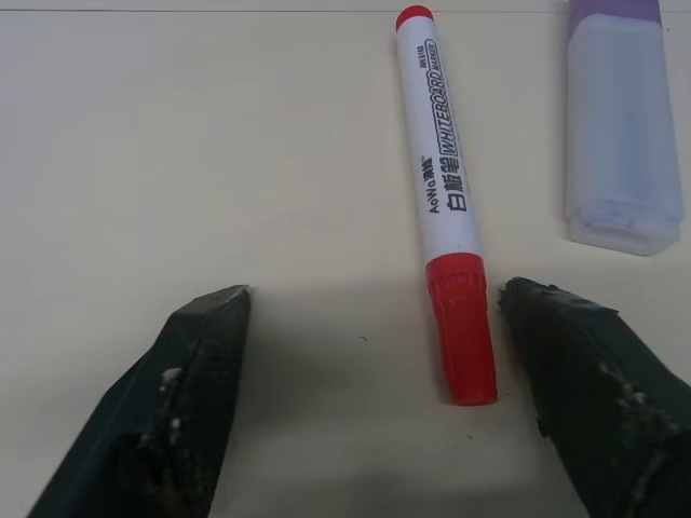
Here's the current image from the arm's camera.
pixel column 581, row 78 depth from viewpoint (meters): 0.125
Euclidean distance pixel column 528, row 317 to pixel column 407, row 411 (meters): 0.033
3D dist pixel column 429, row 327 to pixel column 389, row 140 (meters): 0.058
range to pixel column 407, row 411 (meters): 0.093
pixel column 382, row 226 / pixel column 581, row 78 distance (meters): 0.076
